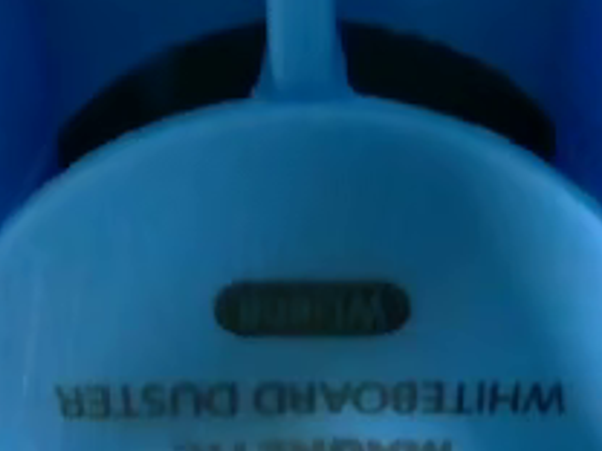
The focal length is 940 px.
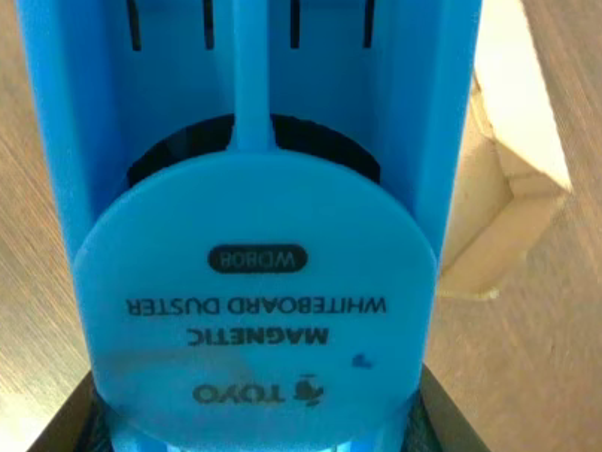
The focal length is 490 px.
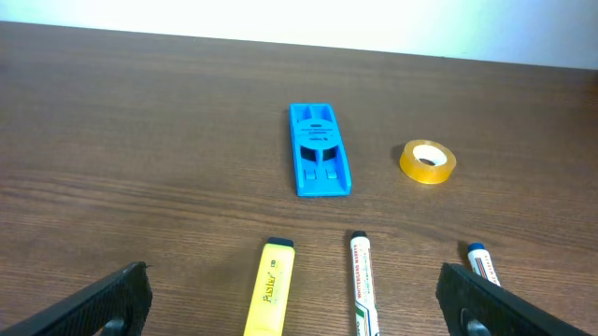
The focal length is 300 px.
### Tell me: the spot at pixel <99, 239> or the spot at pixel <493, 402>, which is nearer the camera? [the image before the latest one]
The spot at pixel <99, 239>.

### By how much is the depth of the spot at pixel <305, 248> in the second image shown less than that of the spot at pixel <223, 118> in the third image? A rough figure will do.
33 cm.

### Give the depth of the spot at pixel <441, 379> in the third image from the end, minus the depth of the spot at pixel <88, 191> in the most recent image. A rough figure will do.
-23 cm.

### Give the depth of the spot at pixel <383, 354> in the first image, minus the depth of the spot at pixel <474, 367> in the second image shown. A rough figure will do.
-36 cm.

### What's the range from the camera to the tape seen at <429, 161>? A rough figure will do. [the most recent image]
34 cm.

